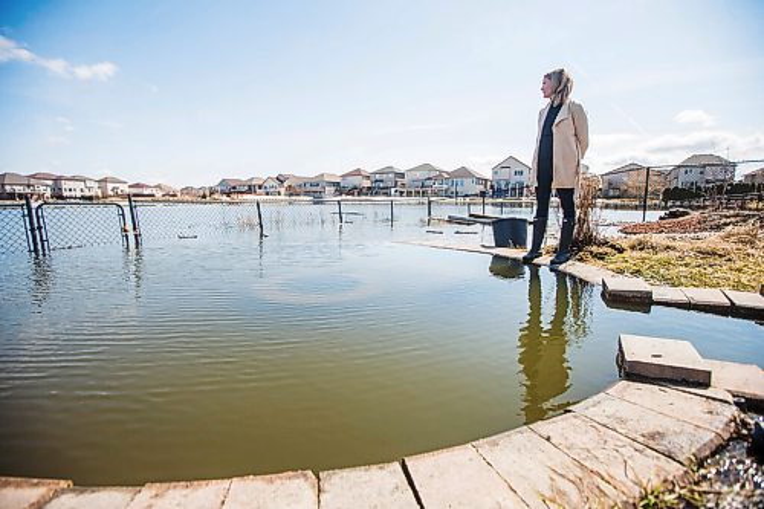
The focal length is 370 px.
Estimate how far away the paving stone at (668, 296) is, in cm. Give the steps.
Endpoints: (652, 294), (688, 299)
Actual size ≈ 33.2 cm
Size in pixels = √((688 - 652)² + (299 - 294)²) = 36 px
Depth = focal length · actual size / size in pixels = 370 · 33.2 / 36 = 341.2 cm
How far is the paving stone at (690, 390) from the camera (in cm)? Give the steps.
Endpoints: (649, 382), (734, 401)
Actual size ≈ 40.9 cm
Size in pixels = √((734 - 649)² + (401 - 382)²) = 87 px
Depth = focal length · actual size / size in pixels = 370 · 40.9 / 87 = 173.9 cm
